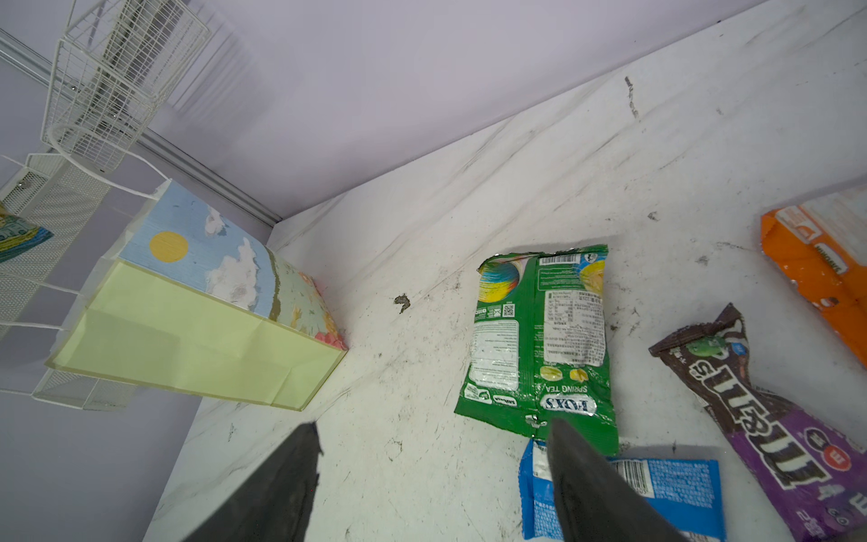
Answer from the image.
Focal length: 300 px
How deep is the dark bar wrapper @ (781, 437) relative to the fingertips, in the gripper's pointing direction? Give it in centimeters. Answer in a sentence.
The gripper's remaining advance to be level with the dark bar wrapper @ (781, 437) is 4.7 cm.
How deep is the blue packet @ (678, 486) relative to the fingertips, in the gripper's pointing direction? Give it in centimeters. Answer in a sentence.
The gripper's remaining advance to be level with the blue packet @ (678, 486) is 4.8 cm.
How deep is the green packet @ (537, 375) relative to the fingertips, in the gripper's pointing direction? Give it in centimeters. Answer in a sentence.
The gripper's remaining advance to be level with the green packet @ (537, 375) is 12.9 cm.
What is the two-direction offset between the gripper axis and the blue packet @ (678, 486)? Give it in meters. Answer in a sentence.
The in-plane displacement from the gripper axis to the blue packet @ (678, 486) amounts to 0.160 m to the right and 0.117 m down.
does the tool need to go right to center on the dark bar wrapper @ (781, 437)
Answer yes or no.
Yes.
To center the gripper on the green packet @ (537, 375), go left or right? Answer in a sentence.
For alignment with the green packet @ (537, 375), the direction of travel is right.
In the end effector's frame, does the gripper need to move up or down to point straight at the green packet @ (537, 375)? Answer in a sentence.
For pointing at the green packet @ (537, 375), the required vertical shift in the gripper's own frame is down.
